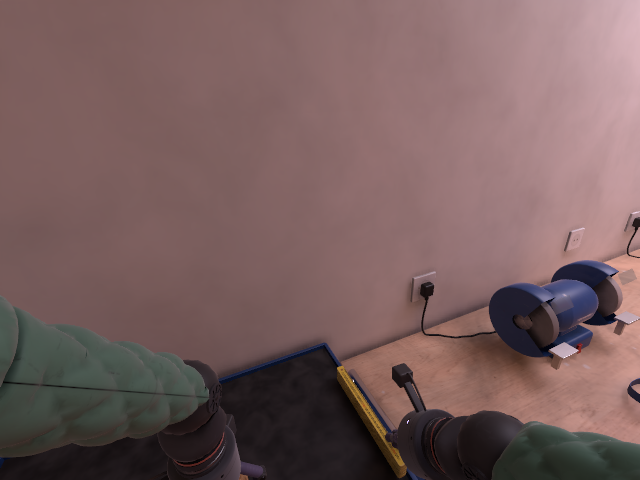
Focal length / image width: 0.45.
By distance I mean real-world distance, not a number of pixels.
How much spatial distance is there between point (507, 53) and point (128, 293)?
3.335ft

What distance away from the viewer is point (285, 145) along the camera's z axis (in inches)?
23.78

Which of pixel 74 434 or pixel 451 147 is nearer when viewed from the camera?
pixel 74 434

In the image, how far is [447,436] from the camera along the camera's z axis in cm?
35.6

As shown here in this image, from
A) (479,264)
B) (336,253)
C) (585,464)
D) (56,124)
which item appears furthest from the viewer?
(479,264)

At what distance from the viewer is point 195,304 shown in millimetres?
642

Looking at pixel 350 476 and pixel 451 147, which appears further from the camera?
pixel 451 147

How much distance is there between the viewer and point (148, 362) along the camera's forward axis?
25.3 centimetres

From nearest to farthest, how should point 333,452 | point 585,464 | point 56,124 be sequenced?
point 585,464, point 56,124, point 333,452

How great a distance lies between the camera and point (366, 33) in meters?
0.593

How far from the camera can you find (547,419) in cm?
68.0

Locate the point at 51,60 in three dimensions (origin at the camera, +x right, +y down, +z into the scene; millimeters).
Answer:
(-381, -255, 429)

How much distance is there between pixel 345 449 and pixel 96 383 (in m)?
0.513

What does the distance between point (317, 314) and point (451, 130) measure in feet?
1.893

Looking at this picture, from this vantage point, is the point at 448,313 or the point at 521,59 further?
the point at 448,313

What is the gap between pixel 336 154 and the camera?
65.5 cm

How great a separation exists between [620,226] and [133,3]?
180.9 centimetres

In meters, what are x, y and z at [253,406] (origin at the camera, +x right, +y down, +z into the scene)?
(-0.143, 0.358, 0.652)

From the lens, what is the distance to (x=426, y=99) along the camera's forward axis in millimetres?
699

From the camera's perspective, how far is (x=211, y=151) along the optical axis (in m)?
0.553

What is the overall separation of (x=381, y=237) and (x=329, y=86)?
37.8 centimetres

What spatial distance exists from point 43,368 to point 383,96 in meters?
0.683

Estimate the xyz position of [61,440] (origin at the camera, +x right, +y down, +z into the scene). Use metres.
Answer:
(-0.157, 0.122, 0.184)
